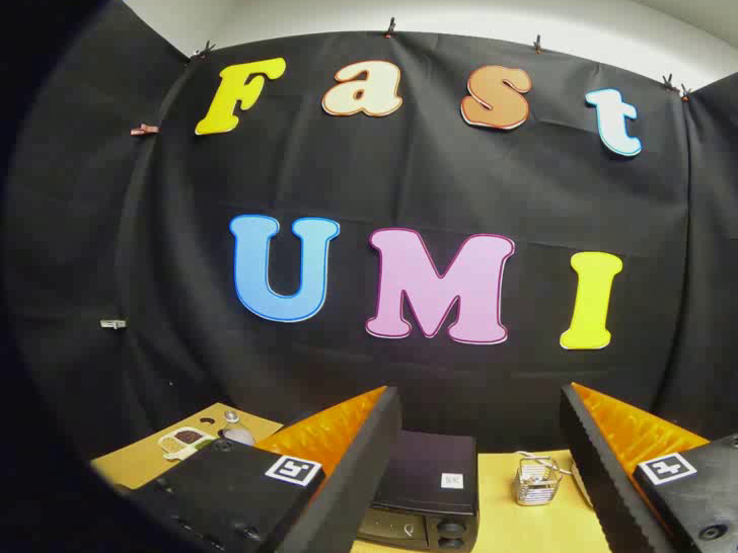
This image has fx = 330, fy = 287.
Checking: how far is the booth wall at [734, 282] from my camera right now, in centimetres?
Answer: about 50.1 centimetres
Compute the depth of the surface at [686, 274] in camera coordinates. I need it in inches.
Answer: about 25.6 inches
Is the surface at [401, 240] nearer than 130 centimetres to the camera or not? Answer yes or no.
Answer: yes
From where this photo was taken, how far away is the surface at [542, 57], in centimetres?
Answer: about 72.4 centimetres
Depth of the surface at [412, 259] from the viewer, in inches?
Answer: about 31.7 inches
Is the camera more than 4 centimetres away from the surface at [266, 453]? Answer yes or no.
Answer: yes
